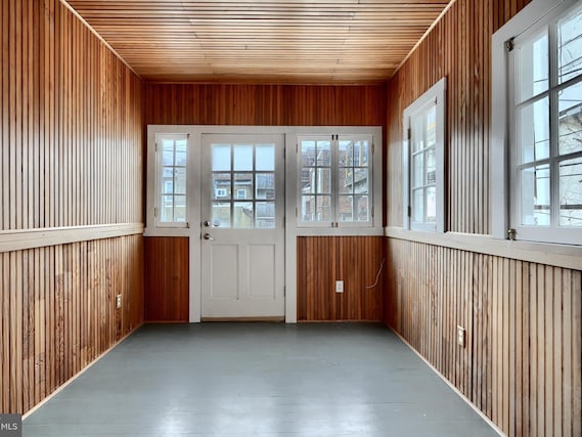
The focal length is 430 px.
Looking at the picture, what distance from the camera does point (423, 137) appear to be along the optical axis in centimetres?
353

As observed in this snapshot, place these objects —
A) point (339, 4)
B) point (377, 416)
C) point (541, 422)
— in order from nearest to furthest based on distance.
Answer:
point (541, 422)
point (377, 416)
point (339, 4)

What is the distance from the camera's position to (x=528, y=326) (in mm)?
2054

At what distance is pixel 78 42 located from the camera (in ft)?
9.90

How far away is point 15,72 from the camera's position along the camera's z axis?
2273mm

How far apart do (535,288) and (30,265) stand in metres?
2.61

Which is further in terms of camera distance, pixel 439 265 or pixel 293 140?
pixel 293 140

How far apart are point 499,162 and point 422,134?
134 cm

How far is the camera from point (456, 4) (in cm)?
285

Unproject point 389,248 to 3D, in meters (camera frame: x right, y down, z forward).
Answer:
(1.00, 0.30, 4.45)

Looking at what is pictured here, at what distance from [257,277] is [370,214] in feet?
4.57

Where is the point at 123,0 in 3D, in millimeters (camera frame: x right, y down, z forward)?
(-1103, -1432, 2804)

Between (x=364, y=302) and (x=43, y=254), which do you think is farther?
(x=364, y=302)

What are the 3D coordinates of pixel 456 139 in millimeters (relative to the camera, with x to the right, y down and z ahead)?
(1077, -513, 2842)

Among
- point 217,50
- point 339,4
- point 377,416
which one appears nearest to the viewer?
point 377,416

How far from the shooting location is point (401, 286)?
13.2 feet

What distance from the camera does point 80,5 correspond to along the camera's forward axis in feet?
9.35

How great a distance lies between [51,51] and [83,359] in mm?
2108

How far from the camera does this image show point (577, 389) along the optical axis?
173cm

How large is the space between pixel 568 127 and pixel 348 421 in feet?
5.86

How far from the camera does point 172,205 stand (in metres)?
4.56

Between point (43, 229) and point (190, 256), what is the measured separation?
2.09 metres

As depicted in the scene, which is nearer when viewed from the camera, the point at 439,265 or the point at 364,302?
the point at 439,265
